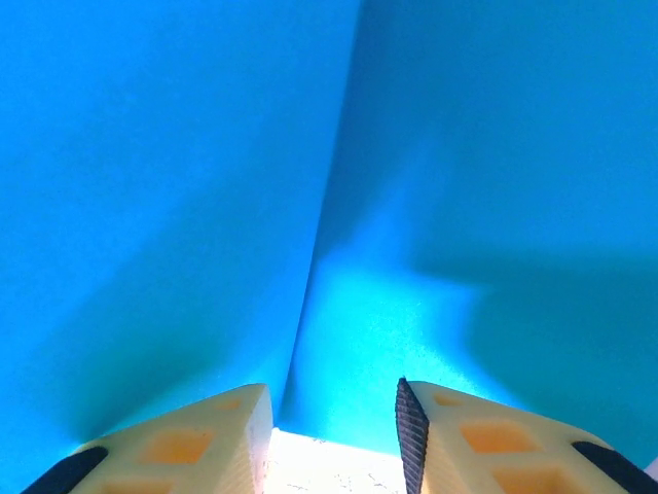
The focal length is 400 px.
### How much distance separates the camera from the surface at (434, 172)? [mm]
Around 93 mm

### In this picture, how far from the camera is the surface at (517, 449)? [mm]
Around 68 mm

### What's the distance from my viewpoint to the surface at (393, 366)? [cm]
Around 12.0 cm

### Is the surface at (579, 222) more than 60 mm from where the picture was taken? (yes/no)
Yes

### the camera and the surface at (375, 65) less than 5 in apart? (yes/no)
Yes

